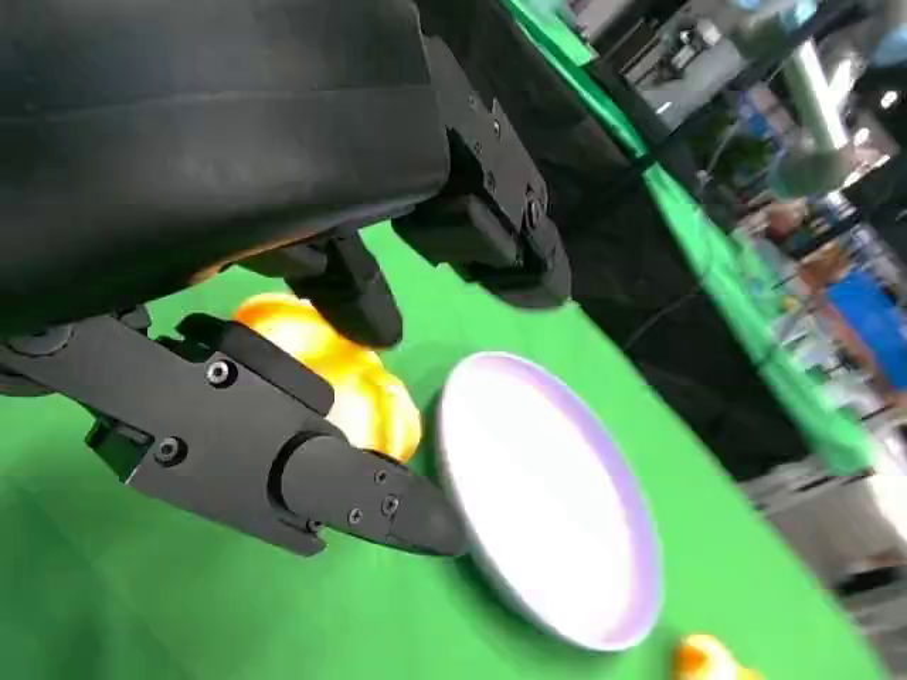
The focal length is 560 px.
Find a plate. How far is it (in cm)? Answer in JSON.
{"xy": [543, 488], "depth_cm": 38.5}
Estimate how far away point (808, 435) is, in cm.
99.9
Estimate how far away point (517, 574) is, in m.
0.32
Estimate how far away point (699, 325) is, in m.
1.01
